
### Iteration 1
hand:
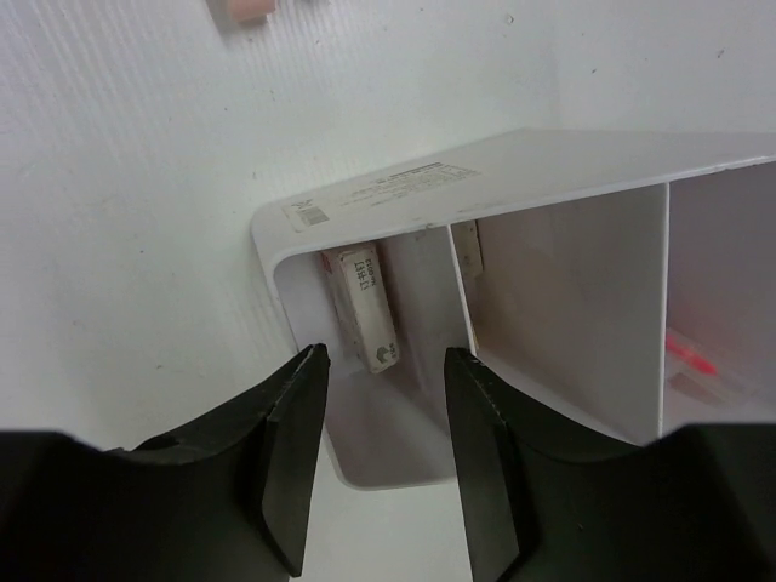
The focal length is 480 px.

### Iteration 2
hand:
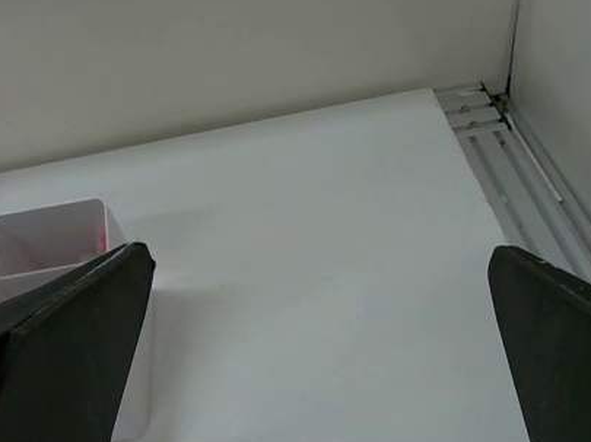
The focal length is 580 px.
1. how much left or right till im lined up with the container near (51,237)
left 8.8 inches
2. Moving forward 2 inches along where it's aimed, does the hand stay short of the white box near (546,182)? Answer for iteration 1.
no
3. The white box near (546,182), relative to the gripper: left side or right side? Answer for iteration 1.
right
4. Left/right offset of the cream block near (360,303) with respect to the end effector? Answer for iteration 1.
left 0.4 inches
